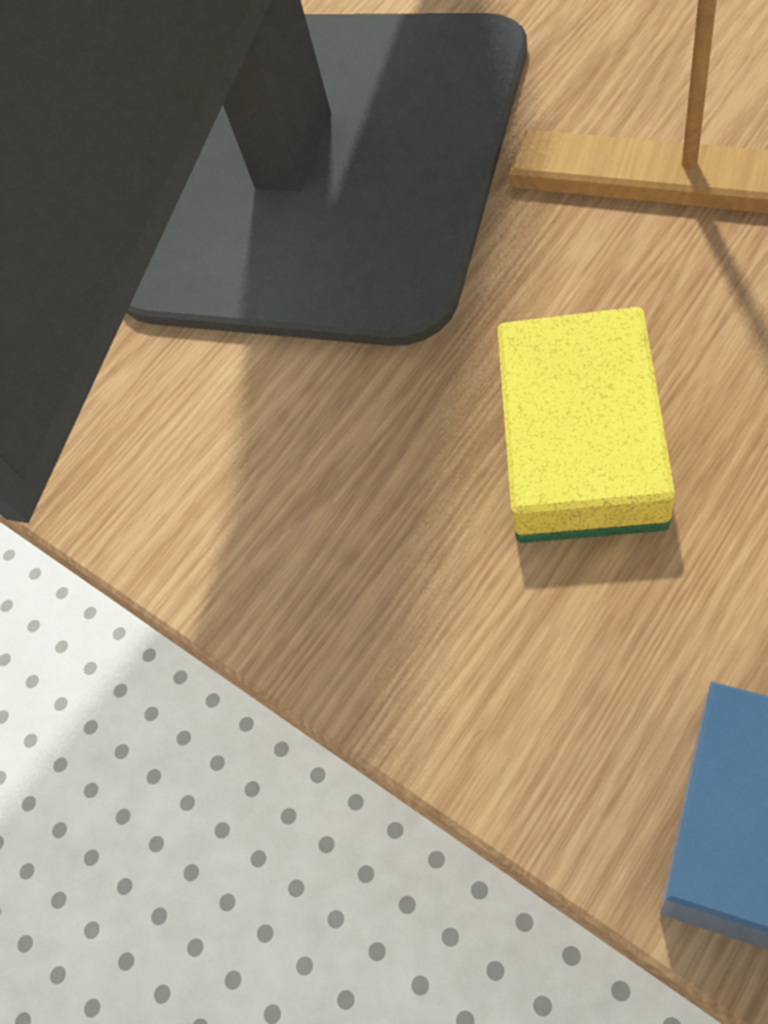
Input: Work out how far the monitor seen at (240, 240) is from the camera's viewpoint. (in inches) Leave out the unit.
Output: 18.7
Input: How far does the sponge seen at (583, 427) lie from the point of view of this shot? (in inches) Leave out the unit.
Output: 14.6
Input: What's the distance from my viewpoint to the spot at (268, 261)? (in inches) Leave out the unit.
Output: 18.3
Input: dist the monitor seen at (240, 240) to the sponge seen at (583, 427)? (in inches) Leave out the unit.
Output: 8.0
